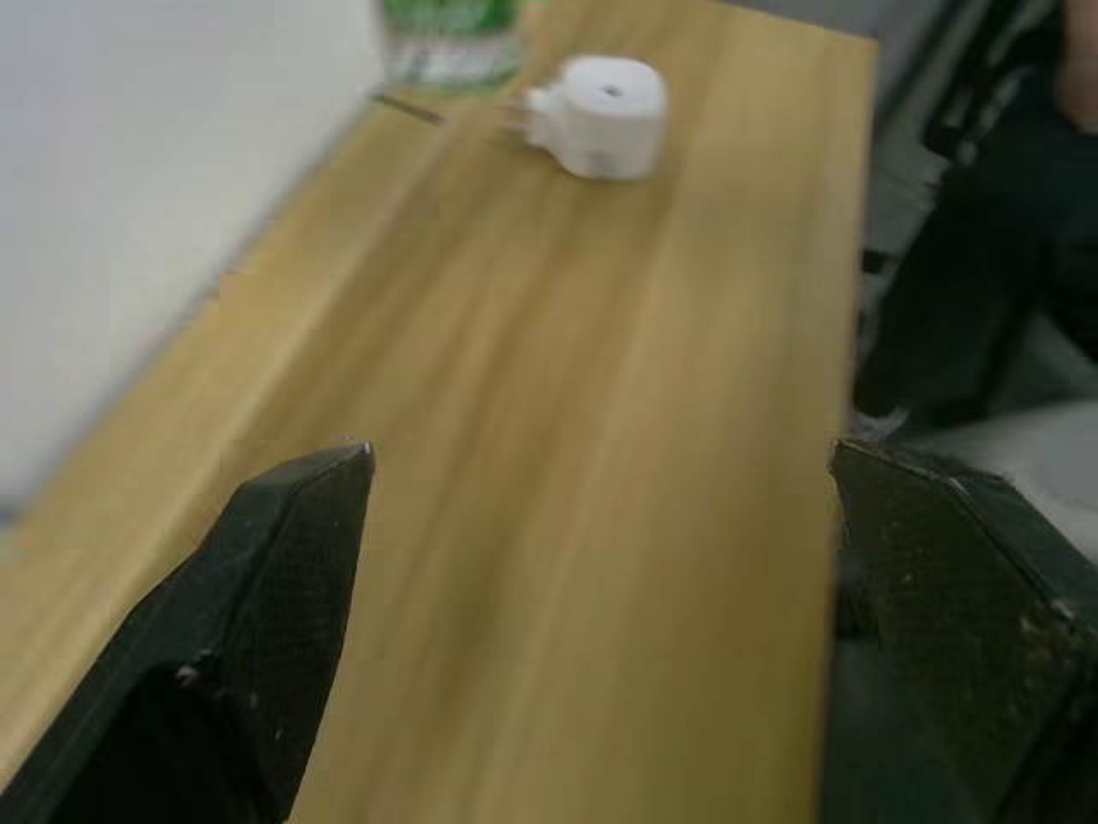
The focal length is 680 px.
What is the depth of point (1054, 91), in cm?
81.6
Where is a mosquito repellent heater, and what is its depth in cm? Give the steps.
Location: (594, 117)
Edges: (521, 109), (663, 123)
Size in the image = √((663 - 521)² + (123 - 109)²) = 143 px
True size ≈ 7.7 cm
Distance from the camera = focal length · true size / size in the image = 680 · 7.7 / 143 = 36.6 cm
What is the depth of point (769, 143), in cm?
41.2
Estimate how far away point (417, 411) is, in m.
0.285
